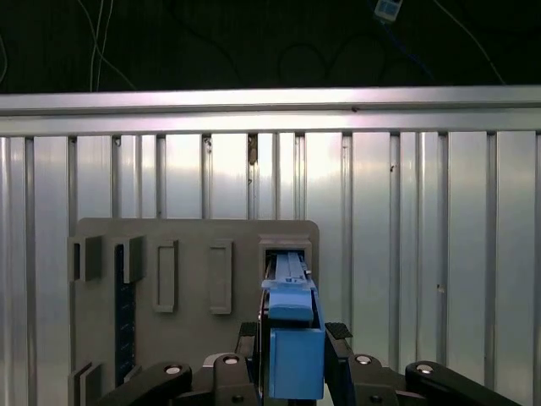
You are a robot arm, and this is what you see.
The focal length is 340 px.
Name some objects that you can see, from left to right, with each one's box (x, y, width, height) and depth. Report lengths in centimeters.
1. gray plastic board: [68, 218, 251, 188]; 27.9 cm
2. dark blue strip: [115, 245, 20, 142]; 26.8 cm

